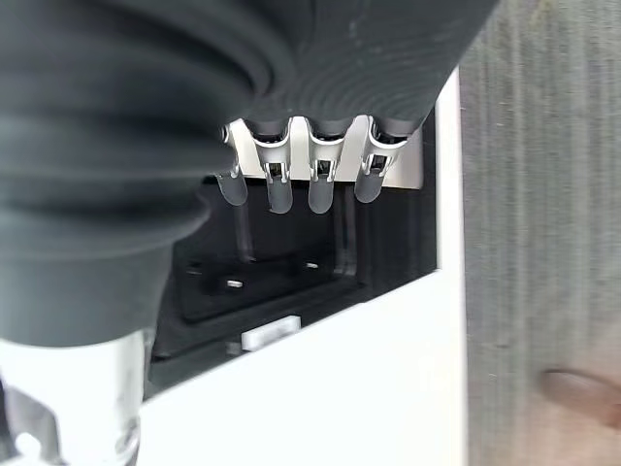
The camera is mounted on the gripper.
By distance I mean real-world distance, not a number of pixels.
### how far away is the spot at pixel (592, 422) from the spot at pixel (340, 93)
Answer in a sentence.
It comes to 77.8 centimeters.

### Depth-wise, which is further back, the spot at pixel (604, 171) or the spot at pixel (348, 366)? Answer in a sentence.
My answer is the spot at pixel (604, 171).

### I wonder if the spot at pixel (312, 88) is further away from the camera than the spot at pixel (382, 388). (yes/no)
no

